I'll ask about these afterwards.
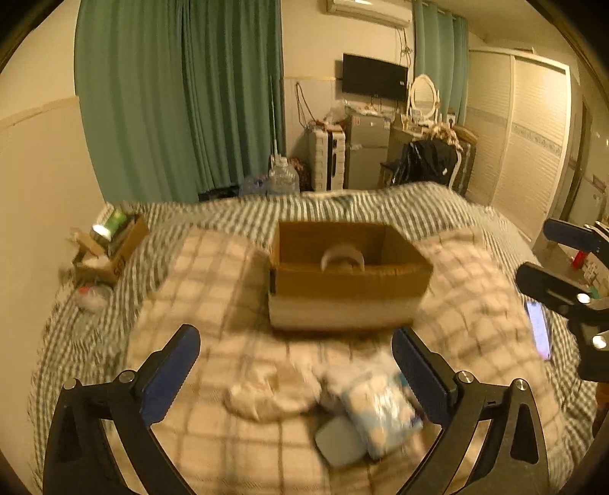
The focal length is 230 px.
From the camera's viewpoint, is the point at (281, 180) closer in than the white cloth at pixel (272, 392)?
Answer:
No.
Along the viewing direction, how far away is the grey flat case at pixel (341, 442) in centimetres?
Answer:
16.6 cm.
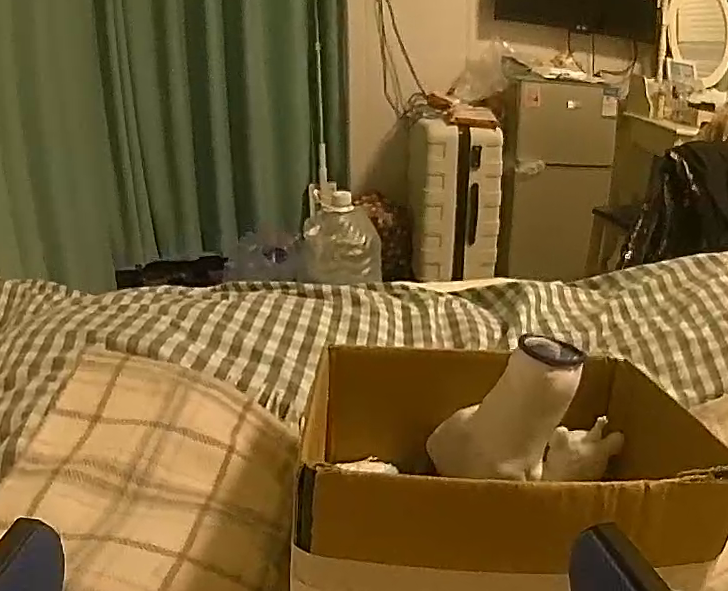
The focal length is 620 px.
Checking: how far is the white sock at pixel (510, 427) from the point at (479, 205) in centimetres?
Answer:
178.0 cm.
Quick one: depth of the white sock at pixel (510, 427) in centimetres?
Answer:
34.2 cm.
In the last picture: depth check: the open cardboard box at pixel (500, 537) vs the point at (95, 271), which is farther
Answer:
The point at (95, 271).
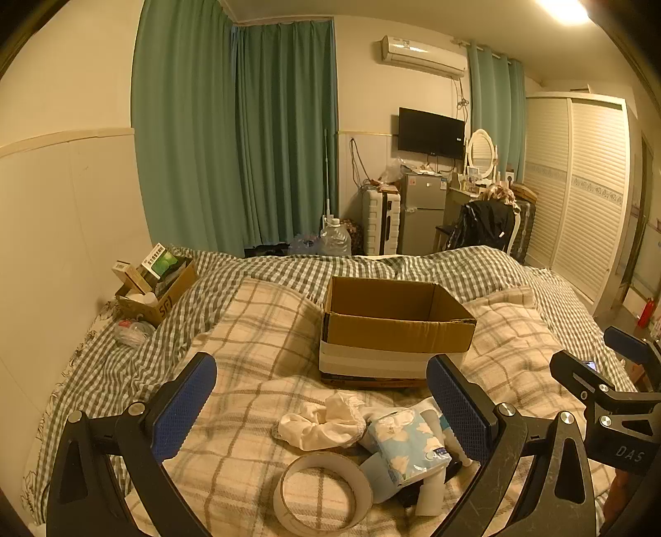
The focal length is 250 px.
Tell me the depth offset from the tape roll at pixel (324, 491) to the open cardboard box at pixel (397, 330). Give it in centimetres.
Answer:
13.3 cm.
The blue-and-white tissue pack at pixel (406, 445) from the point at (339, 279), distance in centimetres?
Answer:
34.2 cm.
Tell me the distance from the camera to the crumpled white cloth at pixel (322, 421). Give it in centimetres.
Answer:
23.4 cm.
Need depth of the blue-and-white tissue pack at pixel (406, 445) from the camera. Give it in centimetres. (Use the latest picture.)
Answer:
17.8 cm.
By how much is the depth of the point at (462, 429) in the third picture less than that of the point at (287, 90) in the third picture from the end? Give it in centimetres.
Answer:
174.7 cm.
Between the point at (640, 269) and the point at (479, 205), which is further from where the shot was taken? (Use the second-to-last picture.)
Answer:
The point at (479, 205).
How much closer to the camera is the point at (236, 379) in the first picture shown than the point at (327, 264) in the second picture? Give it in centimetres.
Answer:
161.4 cm.
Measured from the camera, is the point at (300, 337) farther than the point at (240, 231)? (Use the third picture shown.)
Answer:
No.
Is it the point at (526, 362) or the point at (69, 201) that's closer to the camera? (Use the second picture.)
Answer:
The point at (526, 362).
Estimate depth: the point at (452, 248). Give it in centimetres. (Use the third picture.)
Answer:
147.3 cm.
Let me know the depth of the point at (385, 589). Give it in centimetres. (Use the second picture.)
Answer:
24.3 cm.
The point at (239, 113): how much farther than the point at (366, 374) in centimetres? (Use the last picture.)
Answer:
155.1 cm.
